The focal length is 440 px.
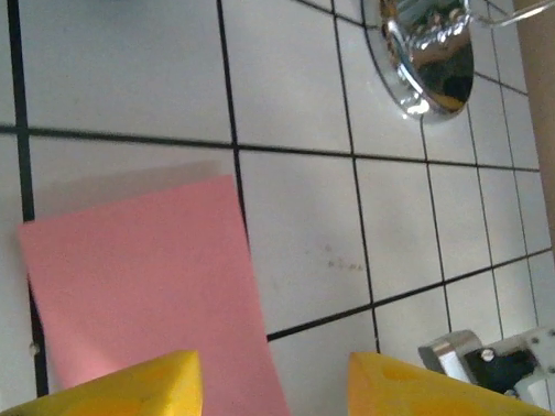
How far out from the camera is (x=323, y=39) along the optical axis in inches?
11.44

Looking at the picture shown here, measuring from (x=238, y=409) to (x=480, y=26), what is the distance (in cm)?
48.3

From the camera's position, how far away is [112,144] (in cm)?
18.1

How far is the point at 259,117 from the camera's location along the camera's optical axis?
24.1 centimetres

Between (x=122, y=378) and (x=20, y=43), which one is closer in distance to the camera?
(x=122, y=378)

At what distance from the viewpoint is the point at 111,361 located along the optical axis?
0.552 ft

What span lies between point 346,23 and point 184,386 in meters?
0.293

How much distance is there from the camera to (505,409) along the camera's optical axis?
0.066m

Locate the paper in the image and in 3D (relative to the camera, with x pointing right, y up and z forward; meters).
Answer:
(142,288), at (-0.057, -0.034, 0.181)

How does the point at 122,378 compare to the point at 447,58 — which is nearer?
the point at 122,378

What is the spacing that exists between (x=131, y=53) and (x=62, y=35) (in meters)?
0.029

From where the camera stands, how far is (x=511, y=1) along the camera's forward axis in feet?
1.902

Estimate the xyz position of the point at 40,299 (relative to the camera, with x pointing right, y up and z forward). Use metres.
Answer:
(-0.086, -0.033, 0.154)

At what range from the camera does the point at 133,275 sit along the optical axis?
179mm

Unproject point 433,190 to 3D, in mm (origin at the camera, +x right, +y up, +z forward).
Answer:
(129, 14, 365)

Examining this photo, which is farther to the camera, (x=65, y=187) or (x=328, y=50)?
(x=328, y=50)

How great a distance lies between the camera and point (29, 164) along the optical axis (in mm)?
158

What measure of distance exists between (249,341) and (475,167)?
315mm
